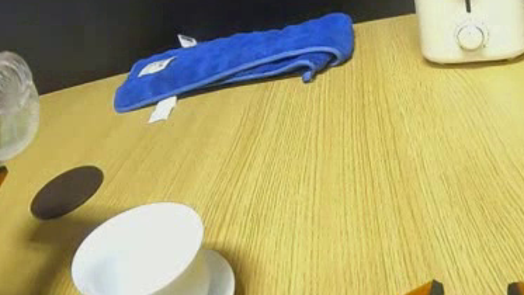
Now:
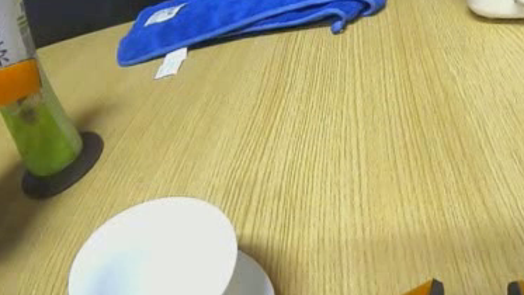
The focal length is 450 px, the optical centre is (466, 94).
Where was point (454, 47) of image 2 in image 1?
[406, 89]
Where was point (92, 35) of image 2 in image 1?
[91, 84]
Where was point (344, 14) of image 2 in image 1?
[314, 65]
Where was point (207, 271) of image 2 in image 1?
[182, 256]
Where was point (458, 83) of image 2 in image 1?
[405, 121]
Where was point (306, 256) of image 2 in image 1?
[266, 258]
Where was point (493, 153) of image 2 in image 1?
[426, 177]
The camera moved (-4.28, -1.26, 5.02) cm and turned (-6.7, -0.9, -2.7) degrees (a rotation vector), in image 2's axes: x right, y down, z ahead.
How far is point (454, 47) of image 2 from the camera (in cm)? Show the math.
Same point in image 1: (406, 89)
Lens distortion: too large to triangulate
Depth ~ 42.4 cm
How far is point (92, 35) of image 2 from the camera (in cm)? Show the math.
Same point in image 1: (91, 84)
Lens distortion: too large to triangulate
Depth ~ 57.8 cm
